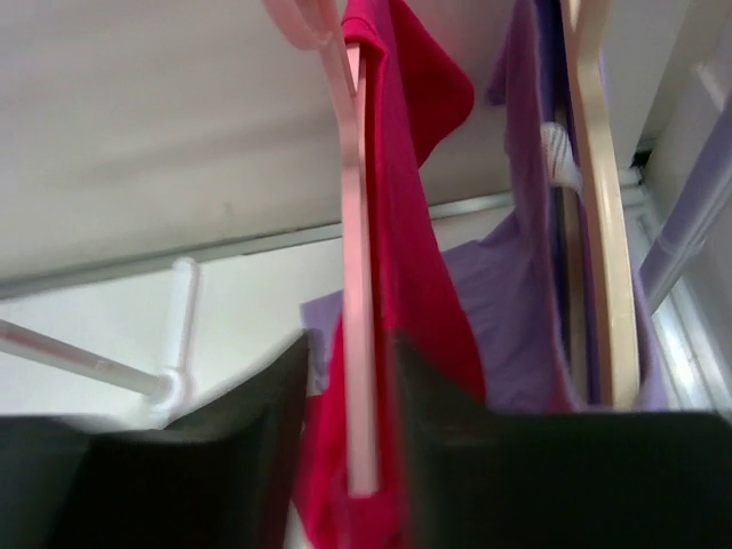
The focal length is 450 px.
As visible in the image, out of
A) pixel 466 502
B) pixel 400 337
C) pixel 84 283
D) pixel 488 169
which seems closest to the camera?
pixel 466 502

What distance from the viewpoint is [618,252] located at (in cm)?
13.4

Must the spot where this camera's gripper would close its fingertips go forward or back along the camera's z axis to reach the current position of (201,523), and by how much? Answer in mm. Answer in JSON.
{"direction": "back", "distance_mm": 95}

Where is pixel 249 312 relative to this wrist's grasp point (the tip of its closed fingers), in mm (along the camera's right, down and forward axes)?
(-153, 28, 456)

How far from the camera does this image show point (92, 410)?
59.6 centimetres

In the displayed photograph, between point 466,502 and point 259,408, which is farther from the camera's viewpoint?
point 259,408

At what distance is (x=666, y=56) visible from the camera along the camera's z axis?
0.456 meters

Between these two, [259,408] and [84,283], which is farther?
[84,283]

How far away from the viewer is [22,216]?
0.611 metres

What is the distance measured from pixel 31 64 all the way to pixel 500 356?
549mm

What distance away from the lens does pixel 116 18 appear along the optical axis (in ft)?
1.286

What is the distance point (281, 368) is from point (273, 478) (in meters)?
0.032

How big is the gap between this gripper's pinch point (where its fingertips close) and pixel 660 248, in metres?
0.212

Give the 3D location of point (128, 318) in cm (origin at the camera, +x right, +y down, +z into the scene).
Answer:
(-34.5, 5.9, 64.7)

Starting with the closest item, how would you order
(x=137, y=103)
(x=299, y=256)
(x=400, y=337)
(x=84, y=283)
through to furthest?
(x=400, y=337) → (x=137, y=103) → (x=299, y=256) → (x=84, y=283)

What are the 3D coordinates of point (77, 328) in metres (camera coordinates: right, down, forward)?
(-0.430, 0.075, 0.661)

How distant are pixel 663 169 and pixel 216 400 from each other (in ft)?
2.013

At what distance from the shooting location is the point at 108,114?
0.477 metres

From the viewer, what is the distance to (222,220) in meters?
0.642

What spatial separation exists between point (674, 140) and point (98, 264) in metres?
0.813

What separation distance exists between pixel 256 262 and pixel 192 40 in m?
0.300

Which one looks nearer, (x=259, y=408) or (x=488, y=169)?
(x=259, y=408)

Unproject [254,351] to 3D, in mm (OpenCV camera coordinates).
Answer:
(-145, 95, 578)

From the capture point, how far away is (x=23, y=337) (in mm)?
367

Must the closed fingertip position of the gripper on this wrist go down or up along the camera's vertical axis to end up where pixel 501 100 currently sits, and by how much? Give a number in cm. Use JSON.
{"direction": "up", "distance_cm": 19.4}

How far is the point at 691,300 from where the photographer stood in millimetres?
498

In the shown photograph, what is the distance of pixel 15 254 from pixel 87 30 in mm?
452
